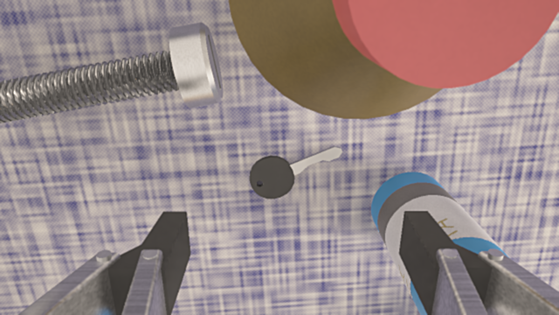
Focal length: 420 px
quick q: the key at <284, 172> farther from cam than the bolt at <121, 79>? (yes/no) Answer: Yes
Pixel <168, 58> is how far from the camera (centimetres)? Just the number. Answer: 19.4
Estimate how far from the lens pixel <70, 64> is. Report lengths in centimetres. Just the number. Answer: 21.6
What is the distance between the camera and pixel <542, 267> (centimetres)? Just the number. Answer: 27.6
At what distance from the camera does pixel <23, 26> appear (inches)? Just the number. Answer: 8.2
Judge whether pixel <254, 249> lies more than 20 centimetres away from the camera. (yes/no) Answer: Yes
